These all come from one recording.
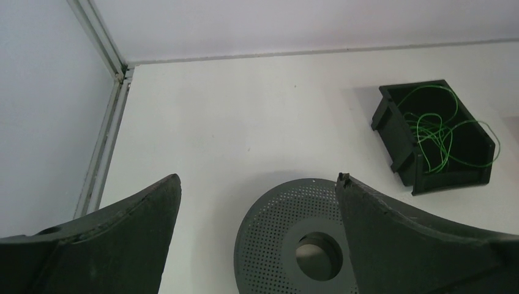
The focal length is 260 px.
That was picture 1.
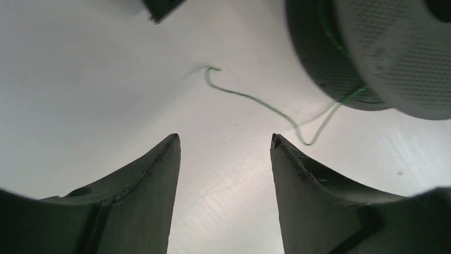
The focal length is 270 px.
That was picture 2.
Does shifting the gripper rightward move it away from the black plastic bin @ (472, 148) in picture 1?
no
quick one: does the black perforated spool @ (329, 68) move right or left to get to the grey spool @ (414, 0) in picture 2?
right
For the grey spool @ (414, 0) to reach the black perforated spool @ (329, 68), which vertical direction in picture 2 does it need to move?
down
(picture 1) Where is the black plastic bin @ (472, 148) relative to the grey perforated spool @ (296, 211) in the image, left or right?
right
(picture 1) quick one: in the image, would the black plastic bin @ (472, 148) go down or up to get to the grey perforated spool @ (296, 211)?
down
